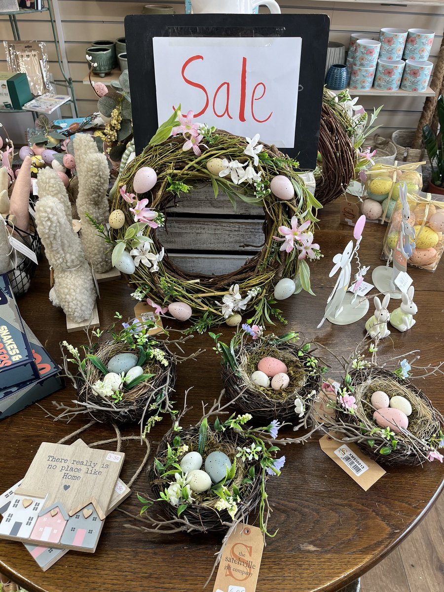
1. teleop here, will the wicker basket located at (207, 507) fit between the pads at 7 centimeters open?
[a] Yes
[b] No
[b] No
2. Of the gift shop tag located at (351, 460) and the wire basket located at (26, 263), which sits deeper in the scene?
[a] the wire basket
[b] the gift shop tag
[a] the wire basket
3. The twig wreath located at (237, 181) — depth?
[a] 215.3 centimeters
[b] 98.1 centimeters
[b] 98.1 centimeters
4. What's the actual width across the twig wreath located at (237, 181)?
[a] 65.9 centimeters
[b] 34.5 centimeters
[b] 34.5 centimeters
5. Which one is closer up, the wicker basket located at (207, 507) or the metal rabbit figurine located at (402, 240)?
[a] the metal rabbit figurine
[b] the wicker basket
[b] the wicker basket
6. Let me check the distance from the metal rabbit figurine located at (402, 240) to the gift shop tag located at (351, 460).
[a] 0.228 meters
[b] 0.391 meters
[b] 0.391 meters
